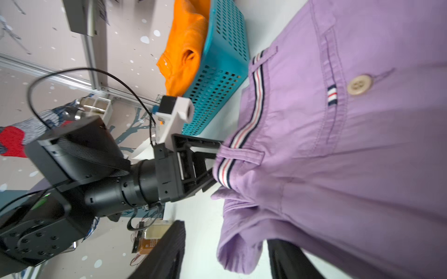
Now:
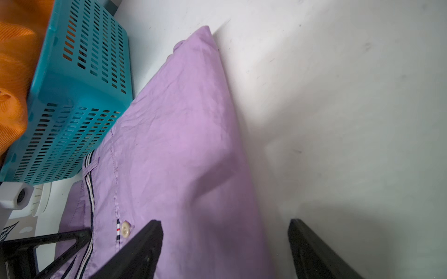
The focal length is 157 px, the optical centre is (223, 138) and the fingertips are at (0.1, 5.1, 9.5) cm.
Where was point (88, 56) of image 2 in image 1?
[227, 31]
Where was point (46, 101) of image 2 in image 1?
[206, 62]
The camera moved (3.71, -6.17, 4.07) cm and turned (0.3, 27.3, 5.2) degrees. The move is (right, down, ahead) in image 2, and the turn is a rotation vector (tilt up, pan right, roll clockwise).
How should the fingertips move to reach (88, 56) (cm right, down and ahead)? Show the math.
Same point in image 1: (227, 31)
Lens distortion: small
Corrected for the turn = (227, 31) rotated by (-0.3, -27.3, -5.2) degrees = (136, 22)
Parallax in x = 136 - 88 = 48 px
Pixels from centre = 136 - 223 = -87 px
Depth = (focal length * move right - pixels from centre * move ahead) / parallax = (157 * 3.71 - (-87) * 4.07) / 48 = (582.47 - (-354.09)) / 48 = 936.56 / 48 = 19.5 cm
Right of the camera ≈ -16.9 cm
Down from the camera ≈ -9.5 cm
From the fingertips = (right, down, depth) - fingertips = (-16.9, -9.5, 19.5) - (0.1, 5.1, 9.5) = (-17.0, -14.6, 10.0) cm
Between the fingers? no
